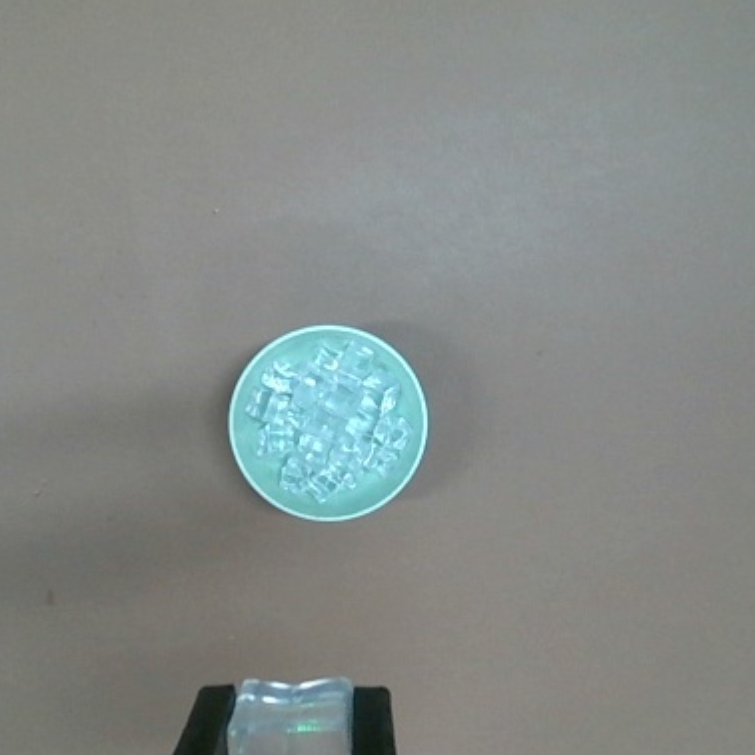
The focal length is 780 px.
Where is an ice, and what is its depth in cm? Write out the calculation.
Pixel: (330, 420)
Edge pixels: (258, 447), (401, 391)
Size in pixels = √((401 - 258)² + (447 - 391)²) = 154 px
Physical size ≈ 10.8 cm
Depth = focal length × physical size / size in pixels = 780 × 10.8 / 154 = 54.7 cm
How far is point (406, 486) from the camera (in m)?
0.58
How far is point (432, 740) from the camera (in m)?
0.63
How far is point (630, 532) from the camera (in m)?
0.59
